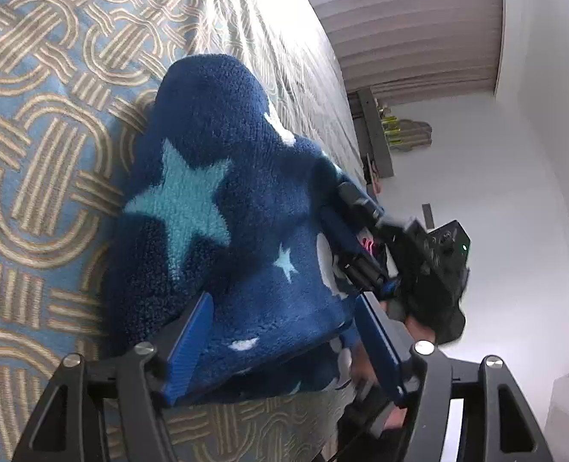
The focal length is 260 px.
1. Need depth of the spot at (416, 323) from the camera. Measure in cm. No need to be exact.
About 19 centimetres.
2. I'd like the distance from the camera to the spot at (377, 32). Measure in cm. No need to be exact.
About 180 centimetres.
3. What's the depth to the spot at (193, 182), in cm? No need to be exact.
About 12 centimetres.
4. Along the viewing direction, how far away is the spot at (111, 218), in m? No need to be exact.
About 0.12 metres.
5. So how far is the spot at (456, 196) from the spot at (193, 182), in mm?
About 2808 millimetres.
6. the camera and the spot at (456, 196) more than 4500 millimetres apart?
No.
